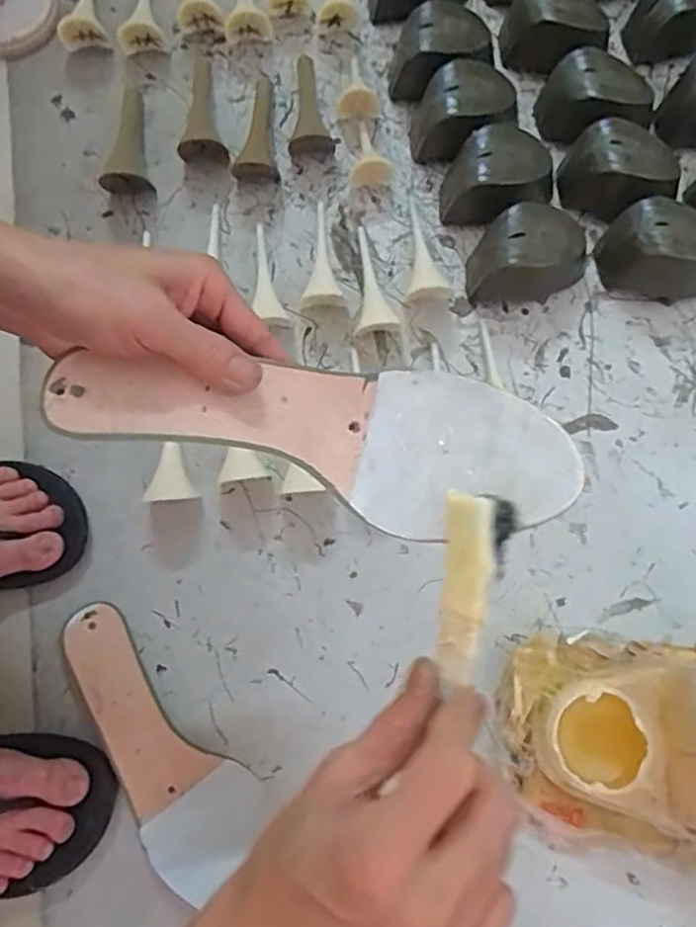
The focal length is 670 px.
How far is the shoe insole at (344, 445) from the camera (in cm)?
32.9
